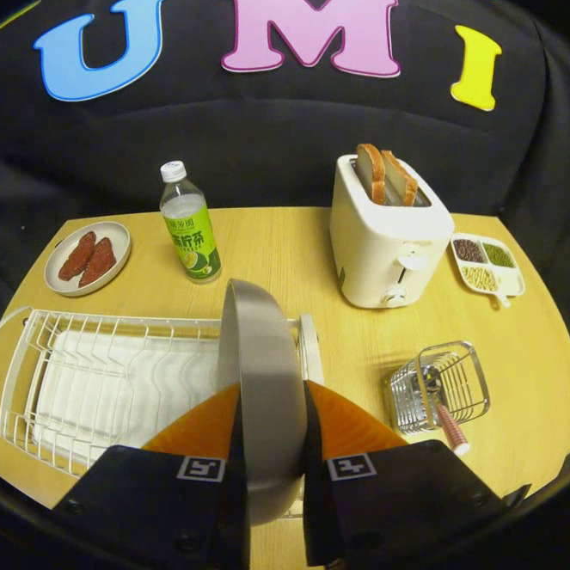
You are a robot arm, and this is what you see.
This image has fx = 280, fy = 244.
Let's figure out how wide the bottle at column 189, row 222 is.
A. 1.3 inches B. 3.7 inches C. 2.2 inches D. 0.7 inches
=> C
How far from the camera would you say the toaster at column 389, row 239 is?
A. 7.1 inches B. 16.7 inches C. 10.9 inches
=> C
How far is the toaster at column 389, row 239 from the small dish at column 89, row 258?
A. 19.4 inches B. 11.6 inches
=> A
Camera-wise, the bottle at column 189, row 222 or the small dish at column 89, row 258, which is closer?
A. the small dish B. the bottle
=> B
What's the range from the camera to the rack at column 96, row 381?
A. 11.6 inches B. 6.6 inches
=> A
